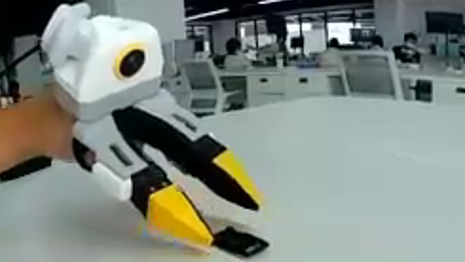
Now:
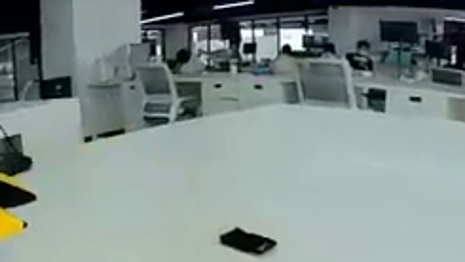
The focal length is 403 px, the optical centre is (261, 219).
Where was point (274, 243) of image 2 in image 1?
[279, 243]
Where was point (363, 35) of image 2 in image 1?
[410, 27]
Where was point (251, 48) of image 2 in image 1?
[298, 42]
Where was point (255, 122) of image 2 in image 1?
[288, 115]
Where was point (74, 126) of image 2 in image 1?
hidden
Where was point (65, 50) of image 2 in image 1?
hidden
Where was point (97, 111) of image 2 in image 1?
hidden
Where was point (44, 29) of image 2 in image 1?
hidden
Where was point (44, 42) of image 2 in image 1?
hidden
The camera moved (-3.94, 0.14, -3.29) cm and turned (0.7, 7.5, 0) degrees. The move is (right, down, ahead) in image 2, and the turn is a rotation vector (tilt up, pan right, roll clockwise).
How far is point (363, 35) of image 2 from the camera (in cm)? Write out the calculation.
Match in image 1: (410, 27)
Lens distortion: too large to triangulate
Depth by eye ≈ 485.7 cm
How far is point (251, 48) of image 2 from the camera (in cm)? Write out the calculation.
Match in image 1: (298, 42)
Lens distortion: too large to triangulate
Depth by eye ≈ 486.2 cm
